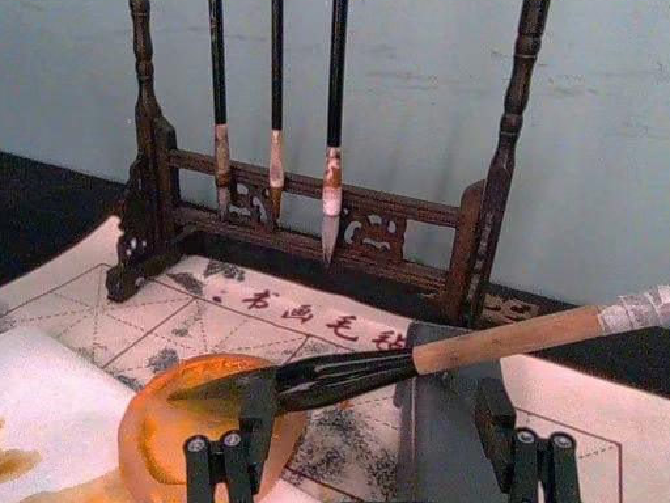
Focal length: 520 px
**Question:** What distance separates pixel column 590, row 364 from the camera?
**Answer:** 34.8cm.

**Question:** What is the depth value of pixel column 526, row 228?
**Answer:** 41.5cm.

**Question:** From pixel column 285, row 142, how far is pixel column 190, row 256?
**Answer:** 13.6cm.

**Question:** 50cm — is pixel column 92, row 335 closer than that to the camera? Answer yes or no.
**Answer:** Yes.

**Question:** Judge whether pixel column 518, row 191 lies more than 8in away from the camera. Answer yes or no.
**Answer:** Yes.

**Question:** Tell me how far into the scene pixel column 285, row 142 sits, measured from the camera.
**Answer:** 48.3cm.

